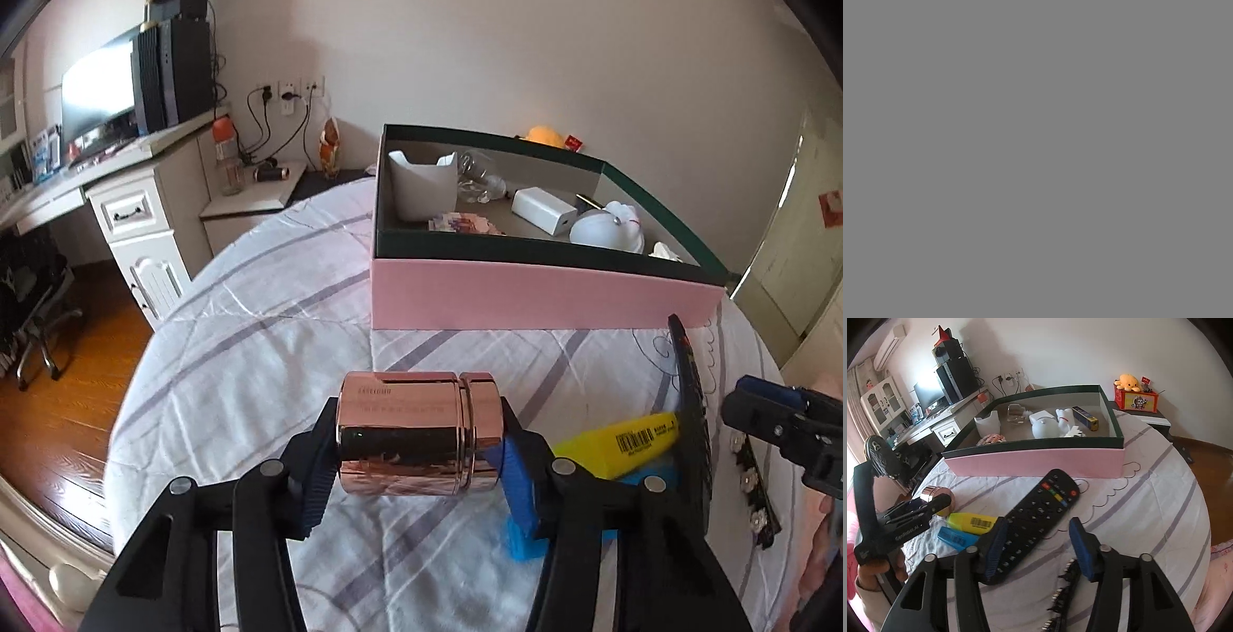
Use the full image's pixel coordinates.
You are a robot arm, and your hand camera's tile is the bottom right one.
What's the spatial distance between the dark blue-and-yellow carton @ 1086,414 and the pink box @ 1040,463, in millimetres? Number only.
143
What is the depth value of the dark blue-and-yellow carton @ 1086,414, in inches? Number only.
9.4
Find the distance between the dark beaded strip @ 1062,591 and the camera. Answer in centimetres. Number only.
9.9
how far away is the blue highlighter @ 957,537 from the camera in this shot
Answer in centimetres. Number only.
15.4
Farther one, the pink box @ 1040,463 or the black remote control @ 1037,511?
pink box
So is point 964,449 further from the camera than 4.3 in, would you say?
Yes.
